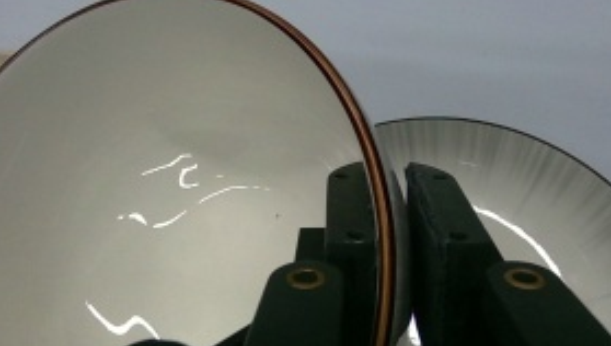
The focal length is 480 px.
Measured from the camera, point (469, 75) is 9.3 in away.
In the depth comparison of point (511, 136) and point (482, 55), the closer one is point (511, 136).
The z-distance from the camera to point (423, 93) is 9.4 in.
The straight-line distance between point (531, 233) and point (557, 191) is 0.8 in.
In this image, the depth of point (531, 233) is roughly 7.5 in.
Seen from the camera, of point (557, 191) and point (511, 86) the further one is point (511, 86).
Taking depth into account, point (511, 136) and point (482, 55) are 2.7 in apart.
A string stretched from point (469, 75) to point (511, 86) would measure 0.8 in.
